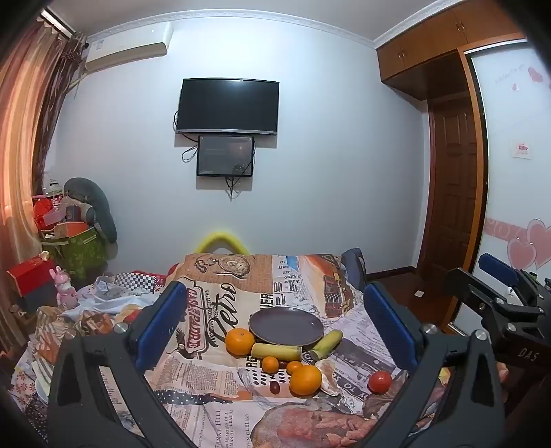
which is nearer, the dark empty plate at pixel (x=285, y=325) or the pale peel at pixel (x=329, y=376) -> The pale peel
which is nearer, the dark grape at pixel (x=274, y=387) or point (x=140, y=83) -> The dark grape at pixel (x=274, y=387)
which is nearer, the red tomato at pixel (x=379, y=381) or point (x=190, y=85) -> The red tomato at pixel (x=379, y=381)
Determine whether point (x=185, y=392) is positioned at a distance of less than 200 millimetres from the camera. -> No
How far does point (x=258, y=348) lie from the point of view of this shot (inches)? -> Approximately 15.6 inches
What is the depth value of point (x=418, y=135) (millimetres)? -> Approximately 1806 millimetres
